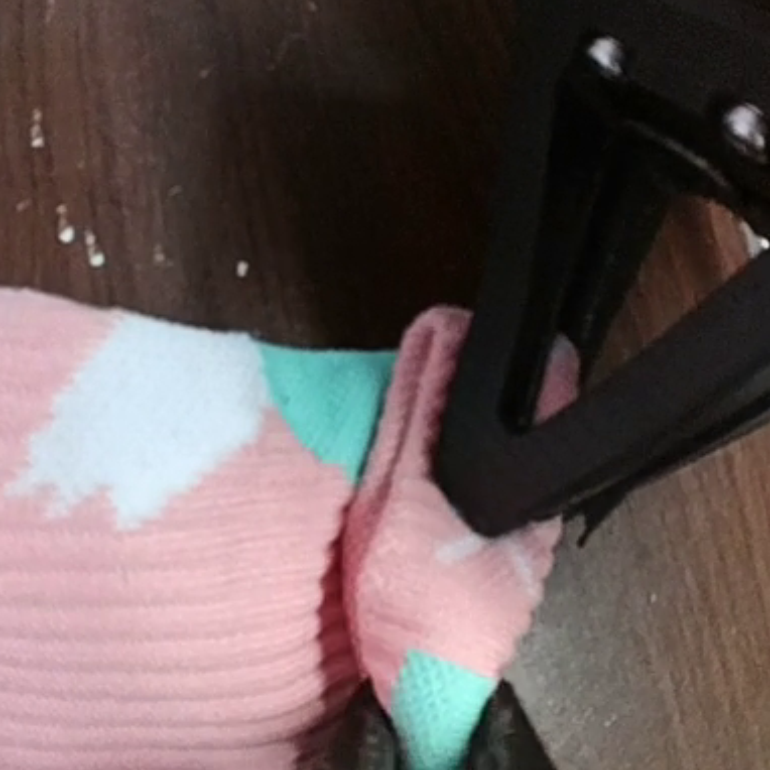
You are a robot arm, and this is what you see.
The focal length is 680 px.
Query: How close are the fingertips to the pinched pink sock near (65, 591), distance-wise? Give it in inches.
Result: 2.2 in.
